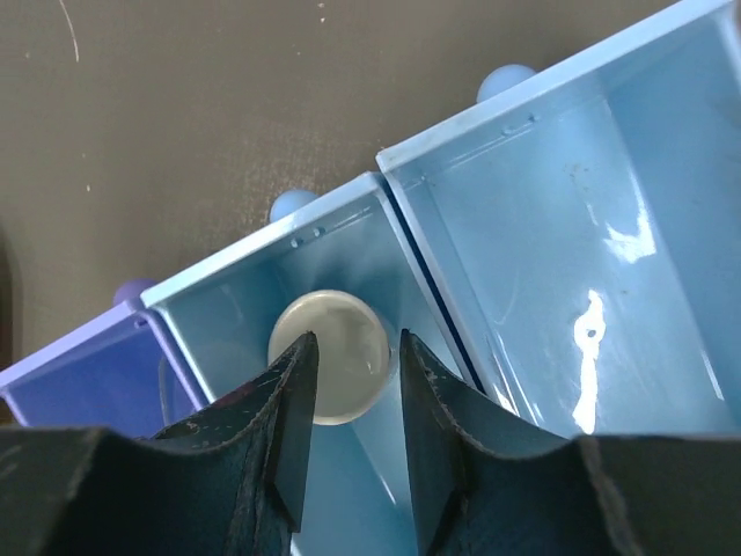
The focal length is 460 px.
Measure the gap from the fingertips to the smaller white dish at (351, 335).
0.5cm
